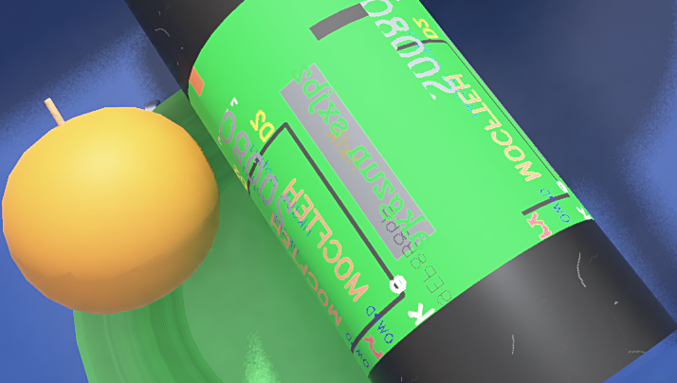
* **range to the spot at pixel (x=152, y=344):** 364mm
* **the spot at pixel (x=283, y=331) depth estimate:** 378mm
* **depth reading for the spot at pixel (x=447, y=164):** 252mm
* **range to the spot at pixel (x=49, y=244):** 283mm
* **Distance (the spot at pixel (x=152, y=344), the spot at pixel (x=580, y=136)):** 229mm
